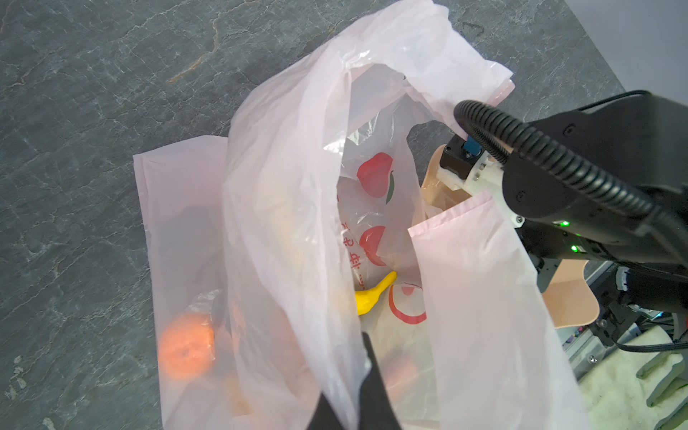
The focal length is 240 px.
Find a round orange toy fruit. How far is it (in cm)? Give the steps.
Pixel: (187, 339)
Endpoints: (158, 347), (214, 345)
Apparent size = sqrt((214 - 158)^2 + (347 - 345)^2) = 56 px
Actual size: about 5.8 cm
Depth = focal length * actual size / apparent size = 240 * 5.8 / 56 = 24.9 cm
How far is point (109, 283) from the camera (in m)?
0.263
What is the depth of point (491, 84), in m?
0.148
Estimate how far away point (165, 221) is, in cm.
28.2
